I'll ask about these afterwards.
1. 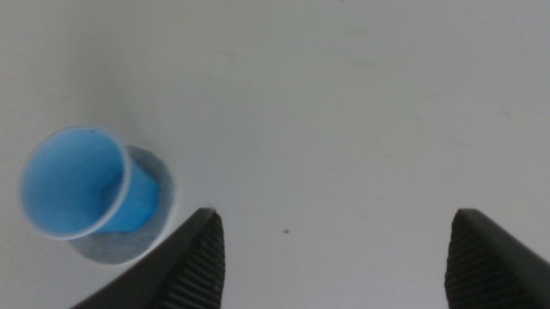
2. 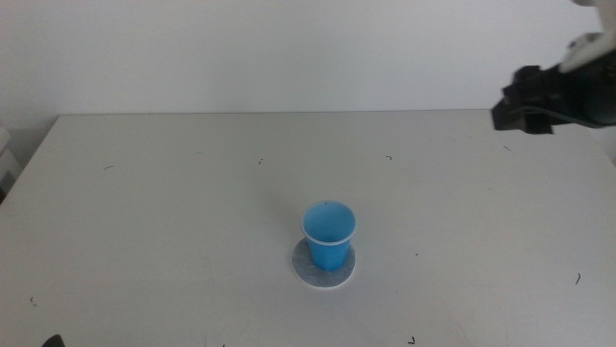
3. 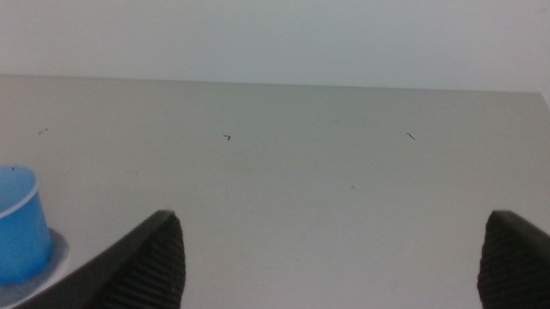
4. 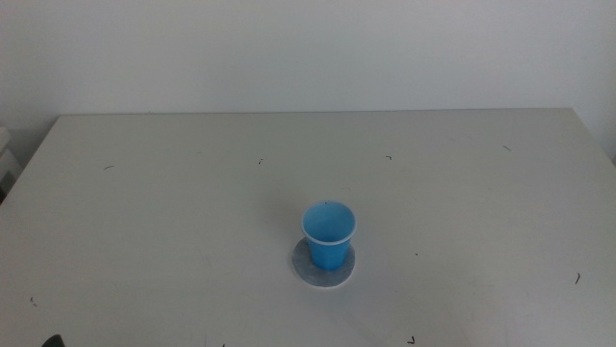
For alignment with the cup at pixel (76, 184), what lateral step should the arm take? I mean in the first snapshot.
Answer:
Left: 6.8 inches
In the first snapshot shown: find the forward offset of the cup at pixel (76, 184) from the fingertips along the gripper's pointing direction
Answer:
8.4 inches
